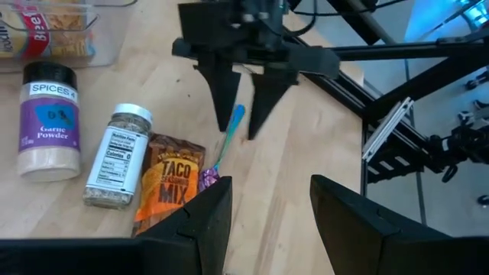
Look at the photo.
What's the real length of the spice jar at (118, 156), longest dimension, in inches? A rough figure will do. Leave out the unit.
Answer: 4
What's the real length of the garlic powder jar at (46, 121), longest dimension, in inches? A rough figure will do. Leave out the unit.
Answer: 5
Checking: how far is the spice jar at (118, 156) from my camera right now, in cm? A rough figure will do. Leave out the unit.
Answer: 24
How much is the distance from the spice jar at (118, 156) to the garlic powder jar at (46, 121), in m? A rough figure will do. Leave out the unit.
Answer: 0.07
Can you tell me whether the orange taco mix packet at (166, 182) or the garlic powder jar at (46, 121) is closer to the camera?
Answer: garlic powder jar
